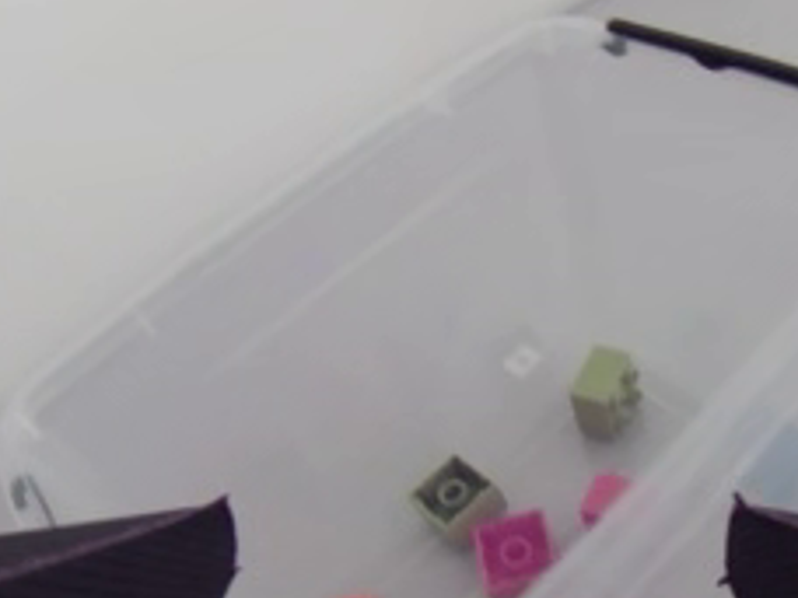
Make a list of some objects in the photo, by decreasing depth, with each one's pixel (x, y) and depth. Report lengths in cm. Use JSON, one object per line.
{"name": "light green toy block", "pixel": [607, 386], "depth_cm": 36.2}
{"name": "light green toy block", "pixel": [456, 498], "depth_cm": 35.7}

